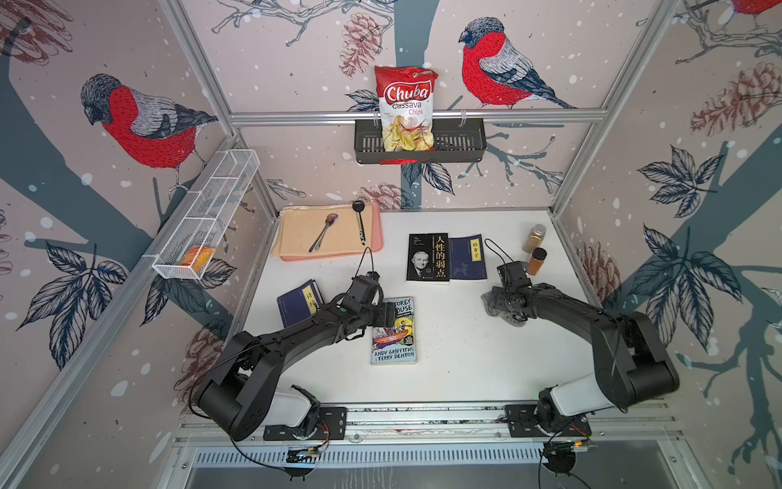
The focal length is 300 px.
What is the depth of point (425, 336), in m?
0.90
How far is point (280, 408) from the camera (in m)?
0.54
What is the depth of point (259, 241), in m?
1.20
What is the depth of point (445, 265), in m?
1.04
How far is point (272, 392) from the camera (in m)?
0.45
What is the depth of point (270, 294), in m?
0.99
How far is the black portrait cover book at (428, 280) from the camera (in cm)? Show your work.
Physical size: about 14.3 cm
Edge pixels: (407, 280), (449, 280)
Size in pixels = 449 - 407 = 42 px
Distance from the camera = focal length * physical size / size in pixels = 300 * 14.3 / 42 = 102.1 cm
